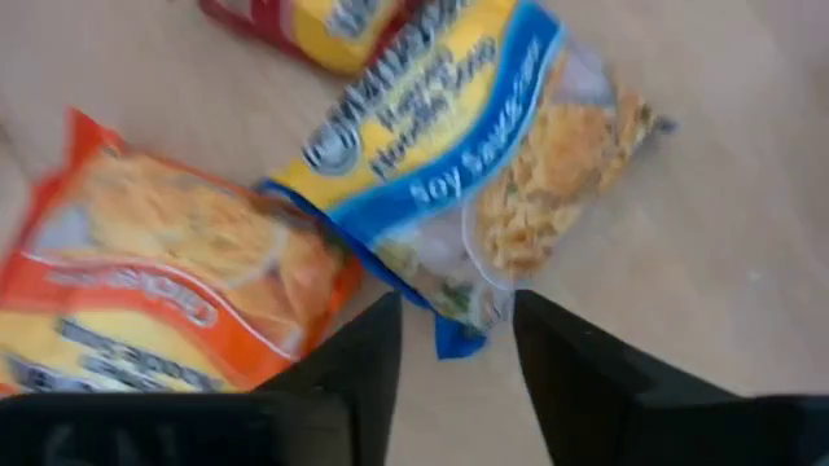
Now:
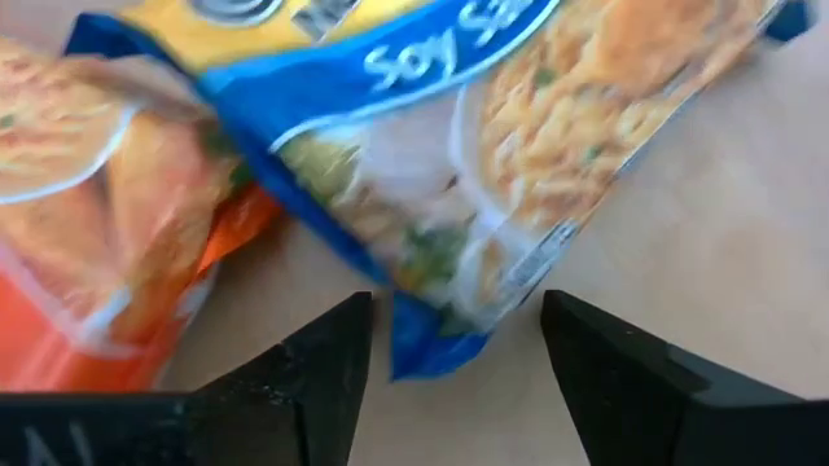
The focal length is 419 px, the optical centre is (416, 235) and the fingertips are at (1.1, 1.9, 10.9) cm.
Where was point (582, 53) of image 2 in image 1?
[532, 174]
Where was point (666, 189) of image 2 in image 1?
[601, 235]
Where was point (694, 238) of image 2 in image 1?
[619, 264]
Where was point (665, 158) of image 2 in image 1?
[600, 216]
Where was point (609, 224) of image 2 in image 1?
[563, 262]
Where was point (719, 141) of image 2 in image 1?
[633, 202]
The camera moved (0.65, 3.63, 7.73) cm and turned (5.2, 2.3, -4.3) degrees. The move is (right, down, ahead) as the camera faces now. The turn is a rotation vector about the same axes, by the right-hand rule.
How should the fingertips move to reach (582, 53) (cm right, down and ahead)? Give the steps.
Match in image 1: (532, 174)
Lens distortion: small
With the camera's turn undone = (532, 174) rotated by (-5.2, -2.3, 4.3) degrees = (516, 221)
Shift in y = 221 − 53 = 168 px
Pixels from centre = 221 − 235 = -14 px
Depth = (focal length × move down − pixels from centre × move ahead) / shift = (419 × 3.63 − (-14) × 7.73) / 168 = (1520.97 − (-108.22)) / 168 = 1629.19 / 168 = 9.7 cm
Right of the camera = (x − centre x) × depth / focal length = (582 − 416) × 9.7 / 419 = 3.8 cm
Down from the camera = (y − centre y) × depth / focal length = (53 − 235) × 9.7 / 419 = -4.2 cm
From the fingertips = (right, down, depth) − fingertips = (3.8, -4.2, 9.7) − (1.1, 1.9, 10.9) = (2.7, -6.1, -1.2) cm
Between the fingers? no
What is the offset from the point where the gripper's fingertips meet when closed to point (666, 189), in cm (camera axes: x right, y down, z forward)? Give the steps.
Match in image 1: (601, 235)
Lens distortion: small
With the camera's turn undone = (601, 235) rotated by (-5.2, -2.3, 4.3) degrees = (580, 286)
Shift in y = 286 − 189 = 97 px
Pixels from centre = 286 − 235 = 51 px
Depth = (focal length × move down − pixels from centre × move ahead) / shift = (419 × 3.63 − 51 × 7.73) / 97 = (1520.97 − 394.23) / 97 = 1126.74 / 97 = 11.6 cm
Right of the camera = (x − centre x) × depth / focal length = (666 − 416) × 11.6 / 419 = 6.9 cm
Down from the camera = (y − centre y) × depth / focal length = (189 − 235) × 11.6 / 419 = -1.3 cm
From the fingertips = (right, down, depth) − fingertips = (6.9, -1.3, 11.6) − (1.1, 1.9, 10.9) = (5.8, -3.2, 0.7) cm
Between the fingers? no
